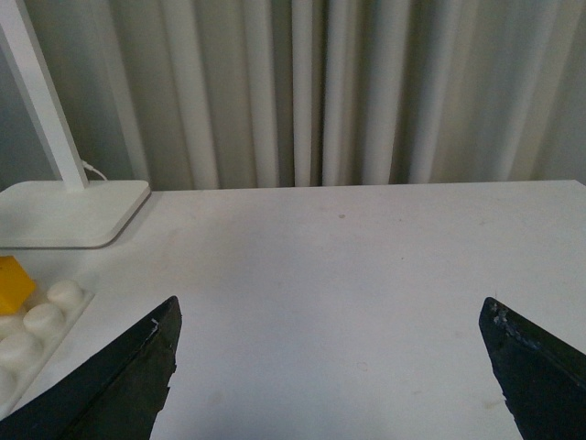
Operator: Report the depth difference of the spot at <539, 294> with respect to the spot at <244, 368>. Reply in plain English.
Robot: I'd say 6.6 cm.
Operator: Estimate the camera's range to the spot at <381, 400>. Reply in plain English.
Robot: Maybe 26.0 cm.
Operator: Tell me the distance from the camera to the spot at <395, 302>. Reply in plain English.
Robot: Close to 34.8 cm.
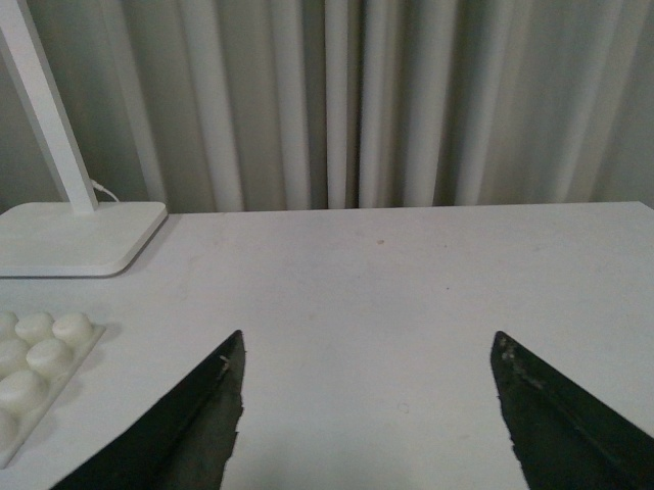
Operator: Estimate the camera's range to the spot at <317, 106>. Reply in plain English.
Robot: Maybe 54.1 cm.
Operator: Tell me the distance from the camera to the spot at <6, 344>. Reply in plain English.
Robot: Close to 30.7 cm.
